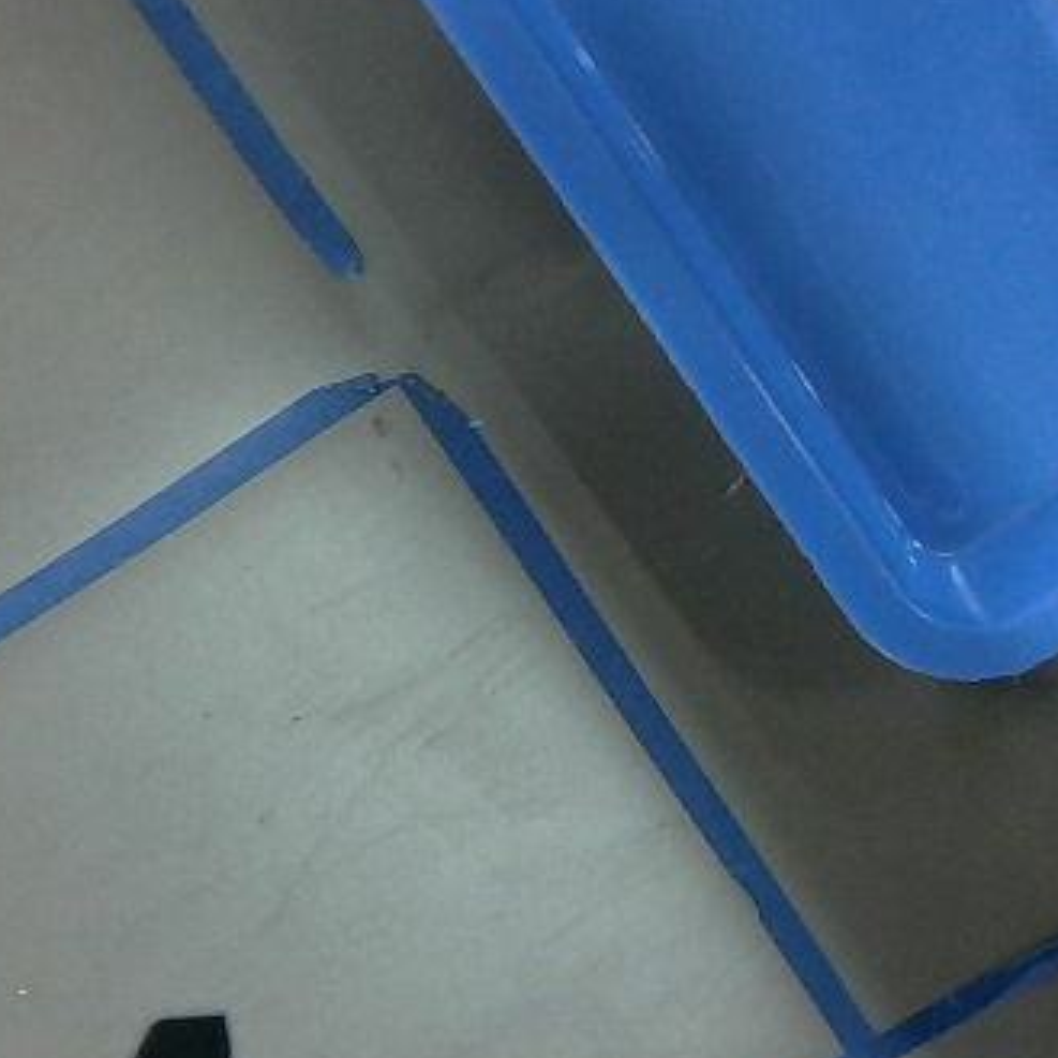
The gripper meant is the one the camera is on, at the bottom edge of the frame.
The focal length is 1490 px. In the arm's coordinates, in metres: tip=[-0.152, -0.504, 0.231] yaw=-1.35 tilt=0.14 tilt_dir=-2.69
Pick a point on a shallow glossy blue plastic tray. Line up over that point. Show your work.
Shallow glossy blue plastic tray: at (1027, 326)
Where the gripper would land: (598, 501)
Gap right in the image ≈ 0.110 m
Gap up in the image ≈ 0.044 m
Image right, in the arm's axes = (cos(yaw), sin(yaw)) = (cos(-1.35), sin(-1.35)) = (0.219, -0.976)
Image up, in the arm's axes = (-sin(yaw), cos(yaw)) = (0.976, 0.219)
Move = gap right × image right + gap up × image up = 0.110 × (0.219, -0.976) + 0.044 × (0.976, 0.219) = (0.067, -0.098) m
Target = tip + move = (-0.152, -0.504) + (0.067, -0.098) = (-0.085, -0.602) m
Length of the move = √(0.067² + (-0.098)²) = 0.119 m
Lined up before the move (within 0.02 m)? 0.119 ≥ 0.02, so no
